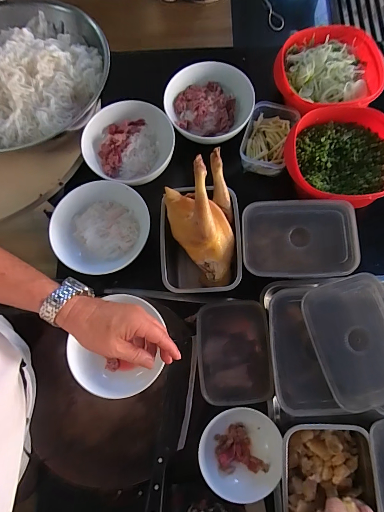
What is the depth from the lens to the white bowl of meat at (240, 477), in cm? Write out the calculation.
Opposite edges: (240, 407), (240, 504)
True size across the line of sight: about 17.4 cm
Apparent size = 504 - 407 = 97 px
Focal length: about 300 px
Distance = focal length * true size / apparent size = 300 * 17.4 / 97 = 53.8 cm
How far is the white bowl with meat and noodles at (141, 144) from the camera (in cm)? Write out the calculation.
Opposite edges: (81, 141), (175, 141)
True size across the line of sight: about 21.6 cm
Apparent size = 175 - 81 = 94 px
Distance = focal length * true size / apparent size = 300 * 21.6 / 94 = 68.9 cm
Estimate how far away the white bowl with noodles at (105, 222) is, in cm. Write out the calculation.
Opposite edges: (48, 228), (150, 228)
True size across the line of sight: about 21.7 cm
Apparent size = 150 - 48 = 102 px
Distance = focal length * true size / apparent size = 300 * 21.7 / 102 = 63.8 cm
